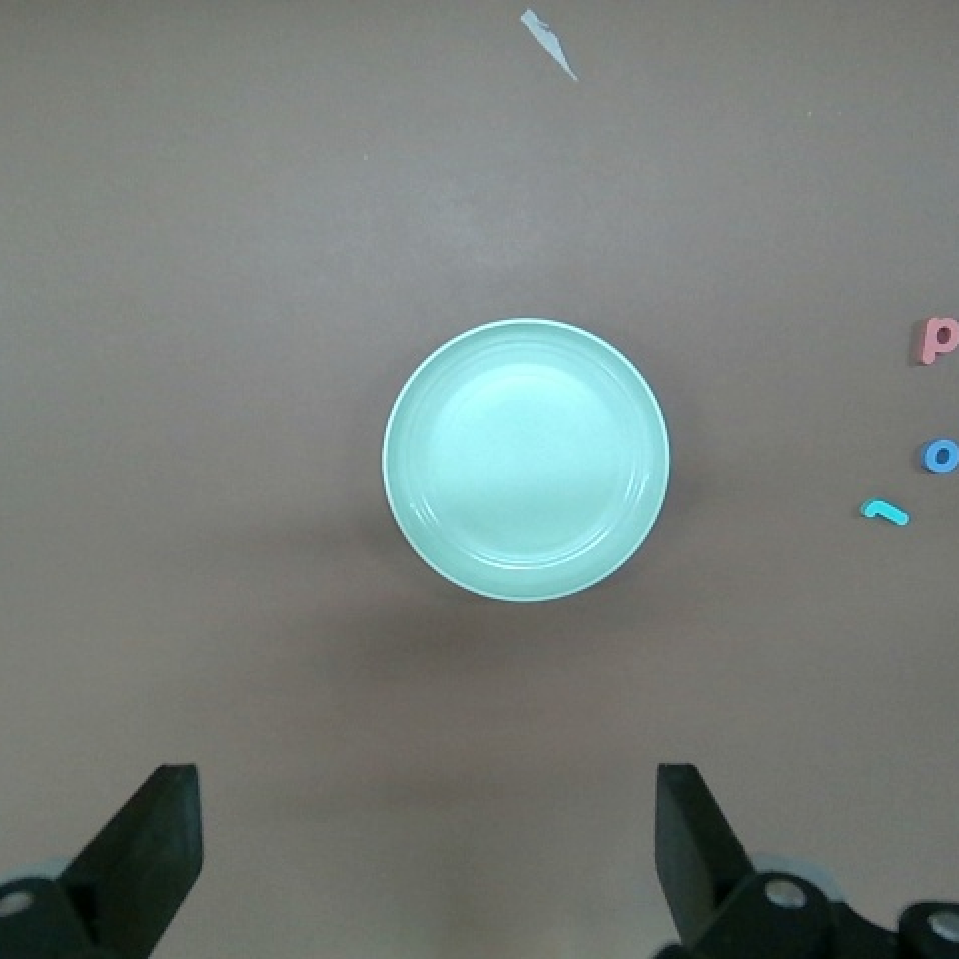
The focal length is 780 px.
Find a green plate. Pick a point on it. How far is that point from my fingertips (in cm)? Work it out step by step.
Where the fingertips would meet: pixel (431, 781), depth ≈ 16.4 cm
Green plate: pixel (524, 458), depth ≈ 55.2 cm
Forward = object depth - fingertip depth = 55.2 - 16.4 = 38.8 cm
Right of the fingertips ≈ 4.2 cm
Down from the fingertips ≈ -8.3 cm
Distance = √(forward² + right² + down²) = √(38.8² + 4.2² + (-8.3)²) = 39.9 cm
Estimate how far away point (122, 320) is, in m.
0.537
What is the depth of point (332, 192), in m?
0.524
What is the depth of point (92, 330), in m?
0.538
